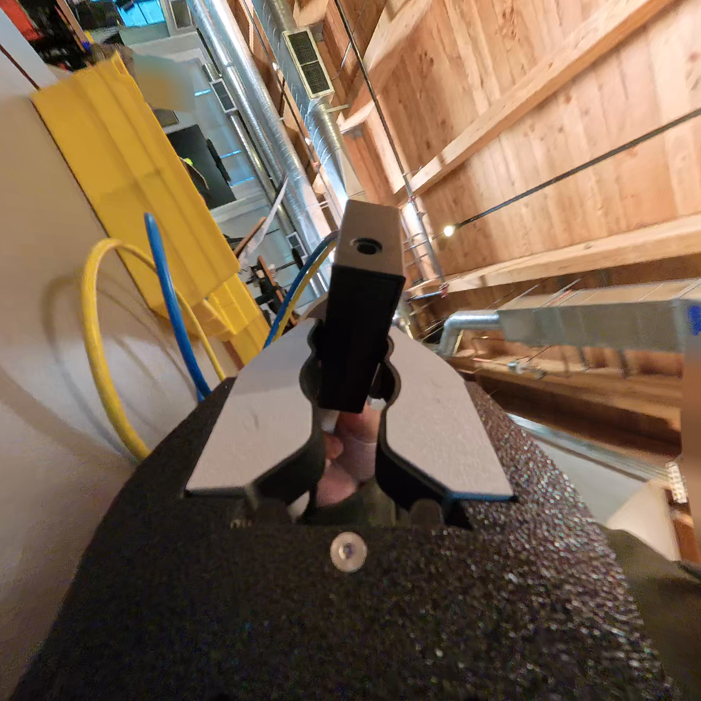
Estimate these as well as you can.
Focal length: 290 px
The estimated depth of the surface at (188, 397) from the camera is 276 mm.
Subtracting the depth of the surface at (160, 455) from that of the surface at (482, 200) gives 3011 mm.
The range from the camera to the surface at (657, 419) is 2545 mm.
From the surface at (188, 397) to the surface at (657, 419) it is 3651 mm.
Measured from the camera, the surface at (478, 445) is 72 mm away.
The estimated distance from the surface at (160, 455) to the surface at (478, 445) is 76 mm.
From the lens, the surface at (215, 432) is about 75 mm away.
